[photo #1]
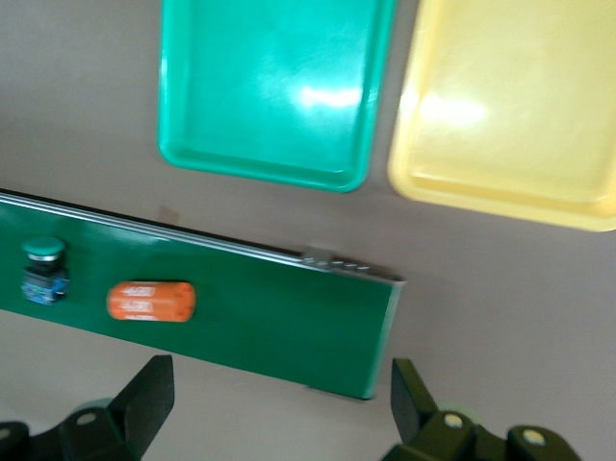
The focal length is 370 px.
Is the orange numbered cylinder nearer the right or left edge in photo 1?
left
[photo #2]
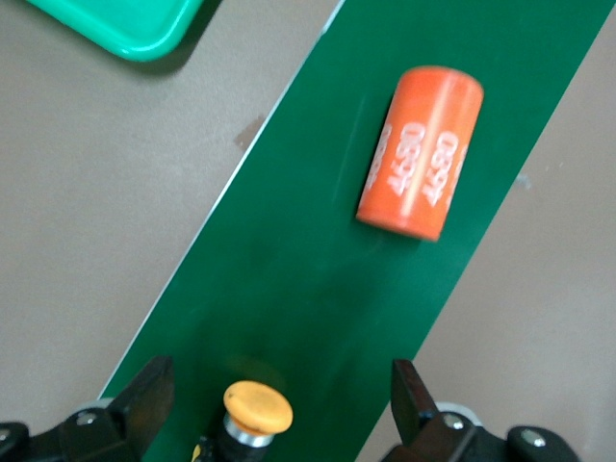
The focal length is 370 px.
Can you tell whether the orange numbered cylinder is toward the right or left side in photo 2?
right
